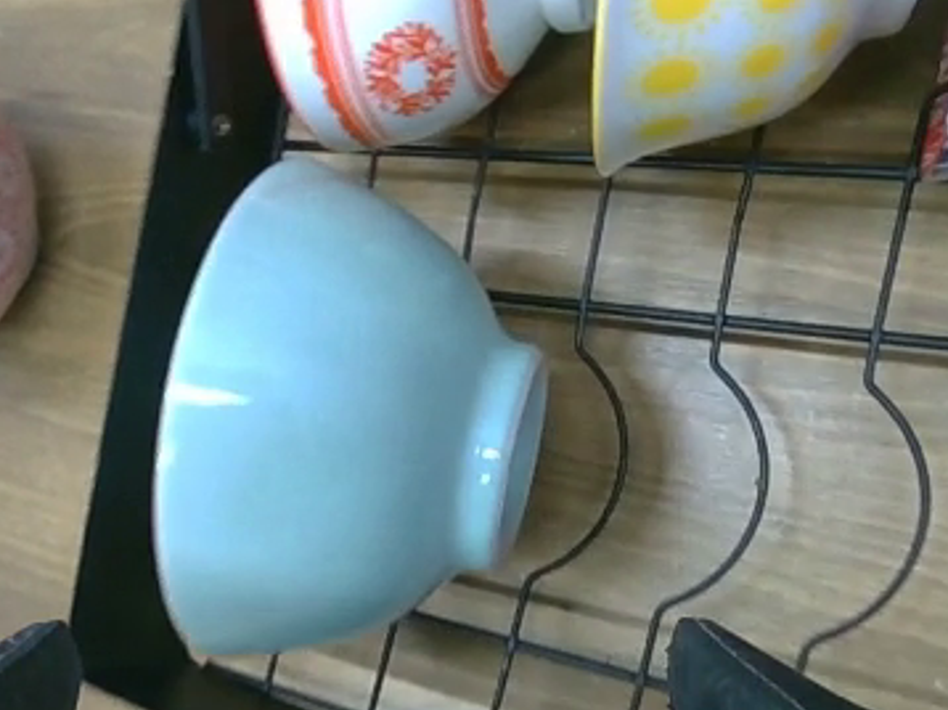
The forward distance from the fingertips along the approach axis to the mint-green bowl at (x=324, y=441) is 5.9 cm.
